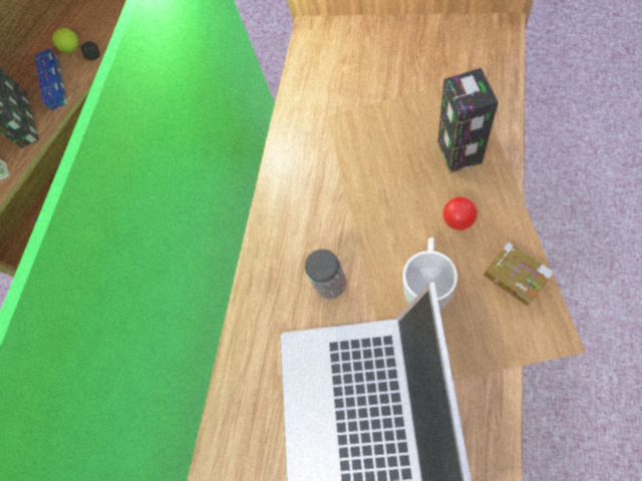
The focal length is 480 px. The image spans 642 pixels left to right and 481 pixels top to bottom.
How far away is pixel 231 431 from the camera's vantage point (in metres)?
0.826

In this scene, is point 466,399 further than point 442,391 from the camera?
Yes

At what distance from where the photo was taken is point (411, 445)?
0.760 meters

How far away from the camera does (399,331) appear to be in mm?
822

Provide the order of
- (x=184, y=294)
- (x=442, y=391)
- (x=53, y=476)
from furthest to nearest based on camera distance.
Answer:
(x=184, y=294) → (x=53, y=476) → (x=442, y=391)

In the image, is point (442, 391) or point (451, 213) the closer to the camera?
point (442, 391)

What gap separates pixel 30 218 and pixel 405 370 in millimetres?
1353

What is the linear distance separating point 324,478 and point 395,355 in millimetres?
227

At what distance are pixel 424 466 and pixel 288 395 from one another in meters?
0.247

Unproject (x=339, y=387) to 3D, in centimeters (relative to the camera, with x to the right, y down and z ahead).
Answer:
(3.1, 24.9, 81.1)

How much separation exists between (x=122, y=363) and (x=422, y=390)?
0.531 metres

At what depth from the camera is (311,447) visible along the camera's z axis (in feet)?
2.569

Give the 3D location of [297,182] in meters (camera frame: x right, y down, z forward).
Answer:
(-0.049, -0.120, 0.995)

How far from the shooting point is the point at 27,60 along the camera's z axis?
1.376 m

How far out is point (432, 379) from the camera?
26.07 inches

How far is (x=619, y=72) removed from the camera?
69.78 inches

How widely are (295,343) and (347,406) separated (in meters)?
0.141

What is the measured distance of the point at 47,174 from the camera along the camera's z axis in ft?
5.222

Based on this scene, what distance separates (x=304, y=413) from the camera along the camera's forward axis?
0.805 m

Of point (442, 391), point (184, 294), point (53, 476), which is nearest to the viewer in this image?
point (442, 391)

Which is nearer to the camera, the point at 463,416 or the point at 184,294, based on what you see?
the point at 463,416

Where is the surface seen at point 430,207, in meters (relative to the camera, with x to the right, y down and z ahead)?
(0.212, -0.063, 0.923)

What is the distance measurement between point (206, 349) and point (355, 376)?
521 mm
